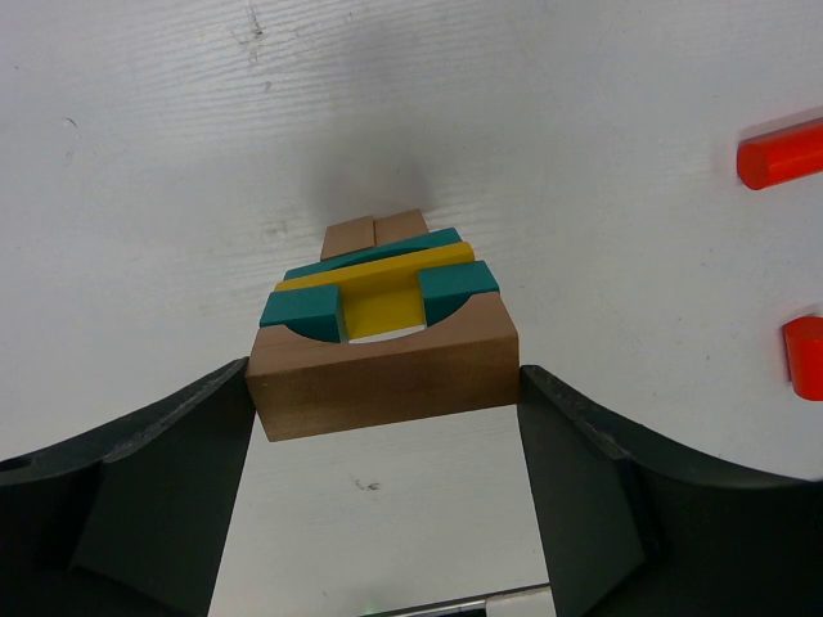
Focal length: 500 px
Which side of the tan wooden block at (x=458, y=365), right or left from the camera's view, can a gripper come in from sideways with no risk of bumping the red cylinder at (x=804, y=333)?
a: right
b: left
b
To make space for a caption beside the tan wooden block at (x=458, y=365), away from the red cylinder at (x=804, y=333), should the image be padded on the left or right edge?
a: left
b: right
a
If you moved straight from the lens to each object at the same pace, which trip, to the tan wooden block at (x=458, y=365) or the red cylinder at (x=804, y=333), would be quicker?
a: the tan wooden block
b: the red cylinder
a
